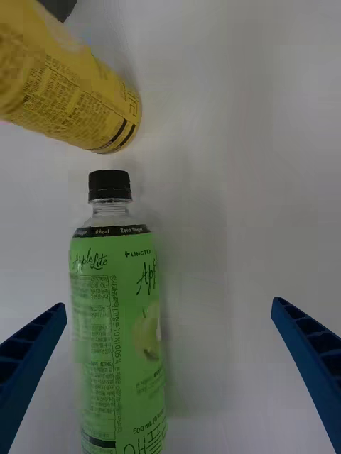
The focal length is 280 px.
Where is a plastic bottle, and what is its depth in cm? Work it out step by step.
Location: (118, 326)
Opposite edges: (73, 315), (159, 310)
Apparent size = √((159 − 73)² + (315 − 310)²) = 86 px
True size ≈ 6.0 cm
Depth = focal length × true size ÷ apparent size = 280 × 6.0 ÷ 86 = 19.5 cm
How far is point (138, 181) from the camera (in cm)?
23.4
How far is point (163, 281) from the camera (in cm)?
23.0
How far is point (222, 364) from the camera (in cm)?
21.6
